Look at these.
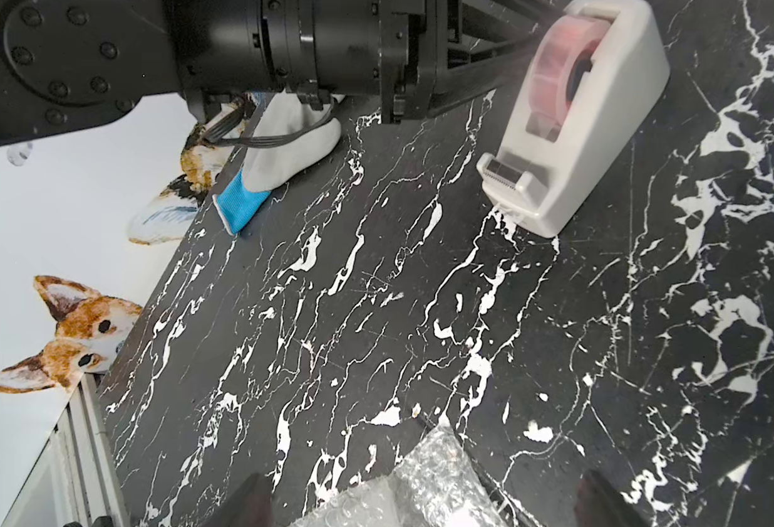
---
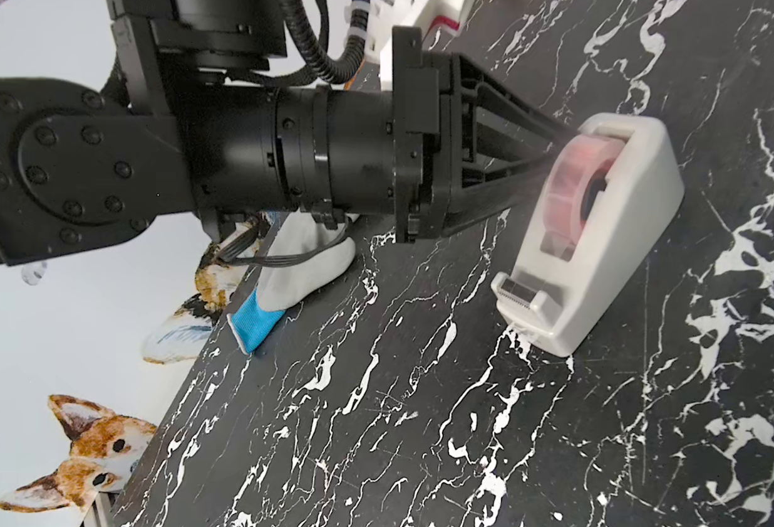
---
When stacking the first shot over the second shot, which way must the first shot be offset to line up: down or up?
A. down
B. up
A.
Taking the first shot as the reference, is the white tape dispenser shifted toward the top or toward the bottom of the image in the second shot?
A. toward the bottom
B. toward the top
A.
